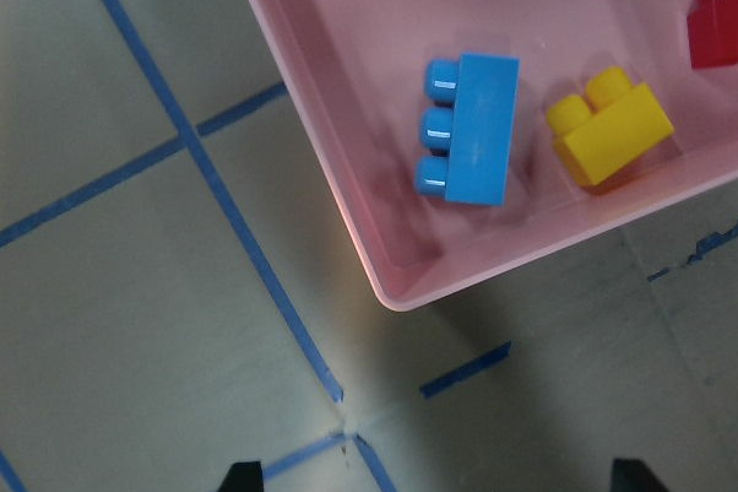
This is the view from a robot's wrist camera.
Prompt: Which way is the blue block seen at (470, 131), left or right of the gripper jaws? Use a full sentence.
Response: From the hand's current position, the blue block seen at (470, 131) is to the right.

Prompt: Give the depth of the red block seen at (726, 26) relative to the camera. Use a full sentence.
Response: Relative to the camera, the red block seen at (726, 26) sits at a depth of 15 inches.

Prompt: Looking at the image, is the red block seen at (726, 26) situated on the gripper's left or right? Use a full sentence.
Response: Horizontally, the red block seen at (726, 26) is offset from the gripper to the right.

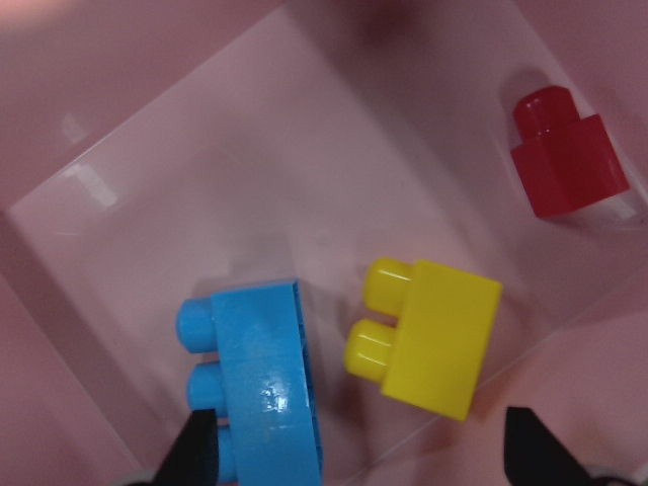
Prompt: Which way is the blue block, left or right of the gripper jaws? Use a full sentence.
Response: From the hand's current position, the blue block is to the left.

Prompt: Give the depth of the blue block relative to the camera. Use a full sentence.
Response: Relative to the camera, the blue block sits at a depth of 8 inches.

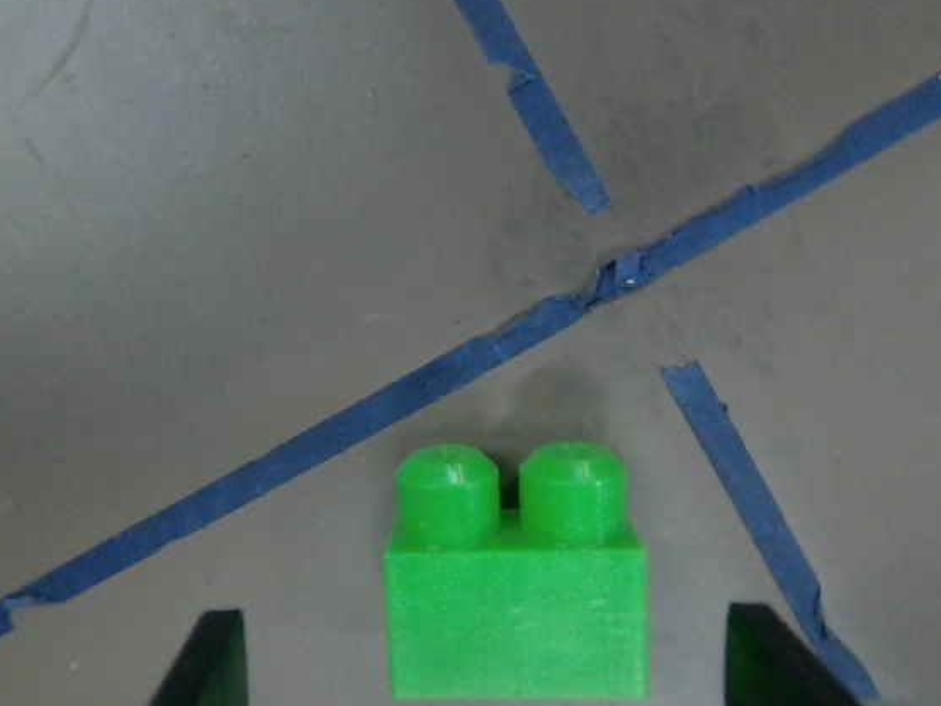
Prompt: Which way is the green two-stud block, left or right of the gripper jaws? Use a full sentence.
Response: From the hand's current position, the green two-stud block is to the right.

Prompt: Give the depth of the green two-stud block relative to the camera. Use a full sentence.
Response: Relative to the camera, the green two-stud block sits at a depth of 7 inches.

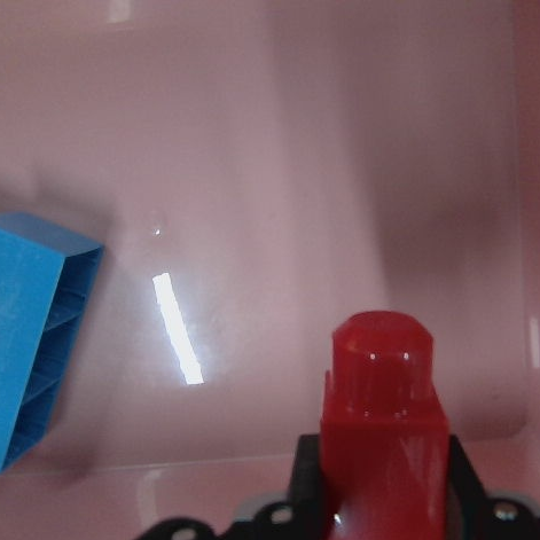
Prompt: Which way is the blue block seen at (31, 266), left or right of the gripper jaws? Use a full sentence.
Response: From the hand's current position, the blue block seen at (31, 266) is to the left.

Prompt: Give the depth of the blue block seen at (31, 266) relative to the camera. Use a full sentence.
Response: Relative to the camera, the blue block seen at (31, 266) sits at a depth of 8 inches.

